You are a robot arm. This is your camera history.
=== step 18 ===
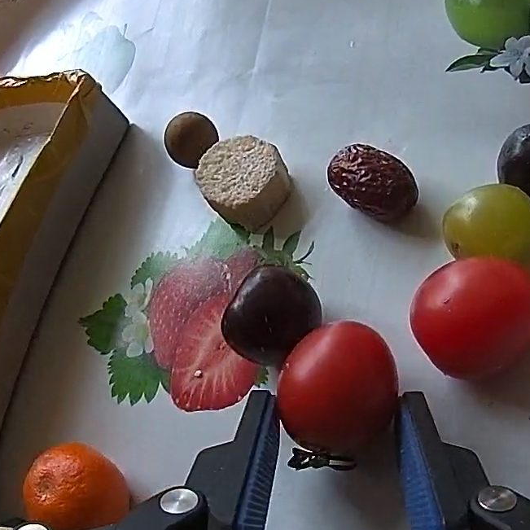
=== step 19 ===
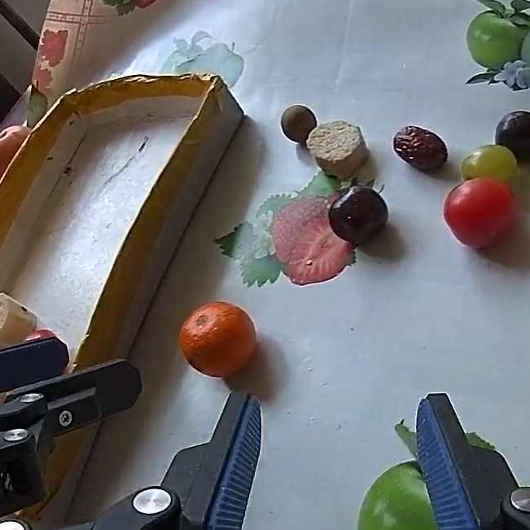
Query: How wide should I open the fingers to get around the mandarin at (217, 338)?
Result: 0.036 metres
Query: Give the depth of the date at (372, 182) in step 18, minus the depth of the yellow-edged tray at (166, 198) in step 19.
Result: -0.125 metres
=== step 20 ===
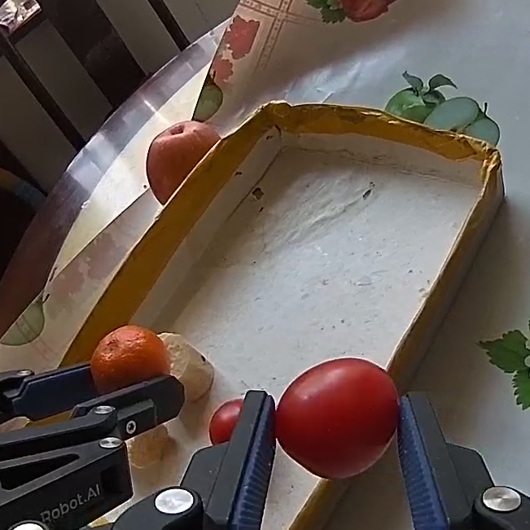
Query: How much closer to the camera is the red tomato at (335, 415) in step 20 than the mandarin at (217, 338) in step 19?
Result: 0.102 metres
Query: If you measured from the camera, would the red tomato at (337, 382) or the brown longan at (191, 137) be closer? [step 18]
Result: The red tomato
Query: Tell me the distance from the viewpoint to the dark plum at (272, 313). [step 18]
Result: 0.136 metres
